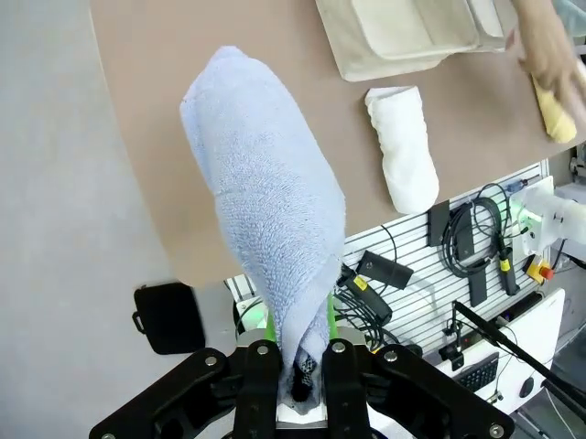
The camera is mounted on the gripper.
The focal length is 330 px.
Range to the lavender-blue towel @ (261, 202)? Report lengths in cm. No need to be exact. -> 13 cm from the camera.
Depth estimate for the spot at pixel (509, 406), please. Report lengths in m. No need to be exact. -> It's roughly 1.03 m from the lens.
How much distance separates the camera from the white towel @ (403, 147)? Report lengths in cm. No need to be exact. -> 51 cm from the camera.
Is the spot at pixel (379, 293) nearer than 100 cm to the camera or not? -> yes
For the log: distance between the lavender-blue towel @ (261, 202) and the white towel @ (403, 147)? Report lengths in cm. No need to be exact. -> That's roughly 43 cm.
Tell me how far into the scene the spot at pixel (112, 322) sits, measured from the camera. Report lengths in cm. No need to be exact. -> The depth is 144 cm.
